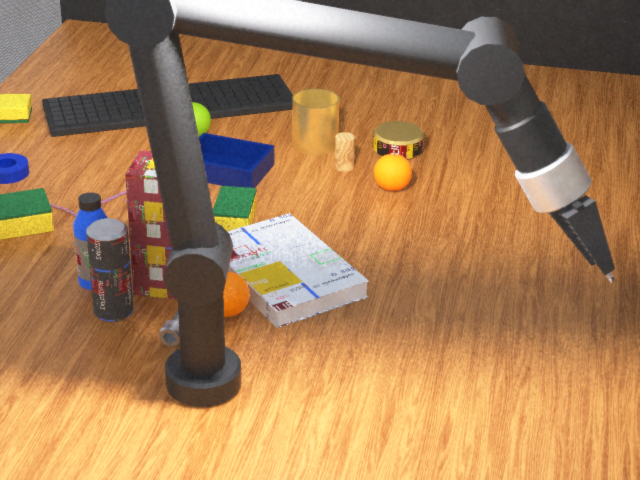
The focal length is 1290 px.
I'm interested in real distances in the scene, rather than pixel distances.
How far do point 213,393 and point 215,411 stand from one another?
2.3 cm

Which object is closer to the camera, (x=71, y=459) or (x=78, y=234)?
(x=71, y=459)

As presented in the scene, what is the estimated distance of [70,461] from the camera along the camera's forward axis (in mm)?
1474

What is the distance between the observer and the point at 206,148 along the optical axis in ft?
6.971

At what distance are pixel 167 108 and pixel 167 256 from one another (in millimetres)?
389

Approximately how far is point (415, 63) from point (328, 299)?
467 mm

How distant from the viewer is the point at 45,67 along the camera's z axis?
241.7 cm

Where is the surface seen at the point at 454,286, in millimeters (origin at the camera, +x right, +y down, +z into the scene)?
(188, 65, 1801)

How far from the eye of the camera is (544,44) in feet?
8.010

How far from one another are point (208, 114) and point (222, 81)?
0.192 meters

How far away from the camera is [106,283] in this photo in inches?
65.94

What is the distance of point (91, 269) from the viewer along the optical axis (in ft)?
5.502

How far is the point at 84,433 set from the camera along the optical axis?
1517 millimetres

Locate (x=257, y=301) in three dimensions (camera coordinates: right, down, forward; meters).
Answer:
(-0.085, 0.083, 1.739)

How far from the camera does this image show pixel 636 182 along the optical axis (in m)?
2.071

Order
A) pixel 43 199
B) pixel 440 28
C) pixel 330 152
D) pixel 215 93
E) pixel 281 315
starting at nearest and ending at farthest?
pixel 440 28, pixel 281 315, pixel 43 199, pixel 330 152, pixel 215 93

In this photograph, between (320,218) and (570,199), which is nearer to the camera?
(570,199)
